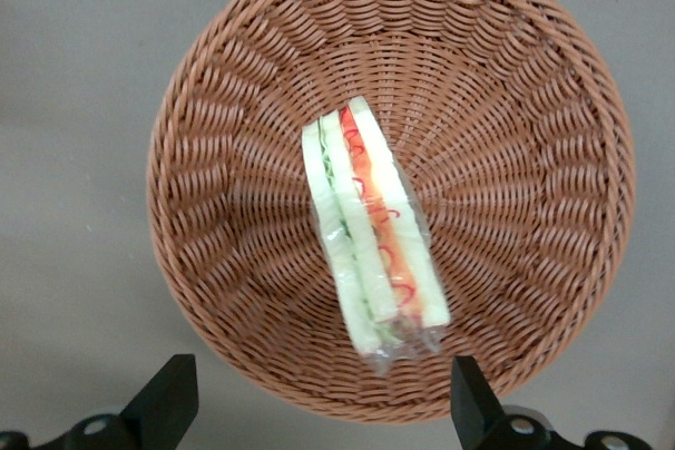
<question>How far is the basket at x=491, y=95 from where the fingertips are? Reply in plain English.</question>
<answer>My estimate: 20.7 centimeters.</answer>
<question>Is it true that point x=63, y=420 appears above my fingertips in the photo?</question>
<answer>No.</answer>
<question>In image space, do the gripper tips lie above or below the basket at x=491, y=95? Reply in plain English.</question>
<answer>The gripper tips appear below the basket at x=491, y=95 in the photo.</answer>
